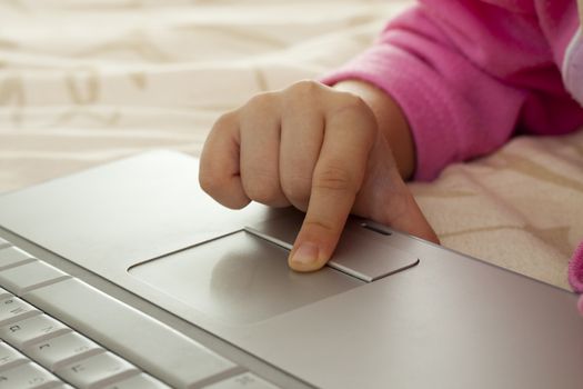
If you stretched a string from the white keyboard key @ (62,350) straight to the laptop trackpad @ (240,278), how long would it be? Reply in plain English. The distance from the white keyboard key @ (62,350) to the laptop trackpad @ (240,278) is 6.1 cm.
Need the white keyboard key @ (62,350)'s length. Reply in plain English. End to end, the white keyboard key @ (62,350) spans about 1.9 cm.
Need depth of the laptop trackpad from the camera. Reply in plain English. Seen from the camera, the laptop trackpad lies at a depth of 43.1 cm.
